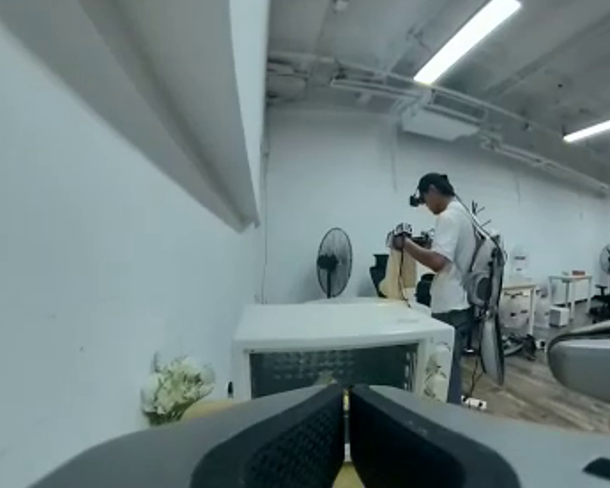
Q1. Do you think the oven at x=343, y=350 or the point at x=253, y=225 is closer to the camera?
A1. oven at x=343, y=350

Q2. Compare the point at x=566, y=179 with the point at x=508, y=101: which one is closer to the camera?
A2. point at x=508, y=101

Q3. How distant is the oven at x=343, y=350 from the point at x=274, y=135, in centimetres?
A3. 327

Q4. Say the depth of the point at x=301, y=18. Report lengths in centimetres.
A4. 193

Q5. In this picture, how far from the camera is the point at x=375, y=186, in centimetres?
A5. 337

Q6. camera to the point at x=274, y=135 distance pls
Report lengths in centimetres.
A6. 329

